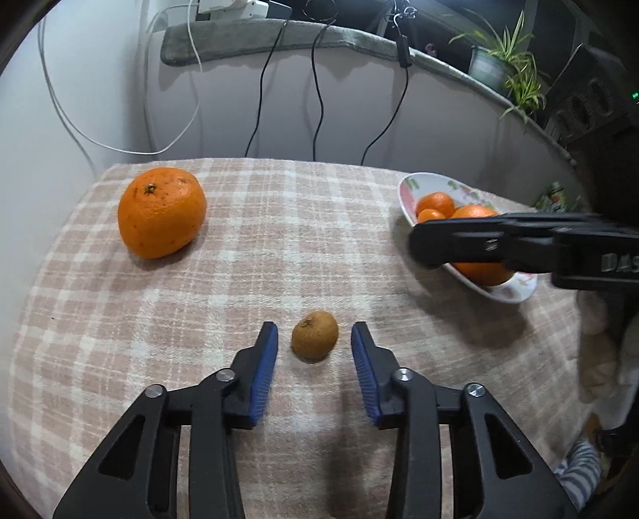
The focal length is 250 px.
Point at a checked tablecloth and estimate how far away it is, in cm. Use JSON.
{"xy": [279, 248], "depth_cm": 18.6}
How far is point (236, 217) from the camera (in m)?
0.201
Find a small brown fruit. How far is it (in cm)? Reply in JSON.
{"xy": [315, 336], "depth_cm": 12.5}
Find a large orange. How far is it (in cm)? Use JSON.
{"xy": [161, 211], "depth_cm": 13.4}
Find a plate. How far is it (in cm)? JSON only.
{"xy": [407, 187], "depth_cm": 22.8}
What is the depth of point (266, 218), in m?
0.204
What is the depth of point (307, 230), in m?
0.205
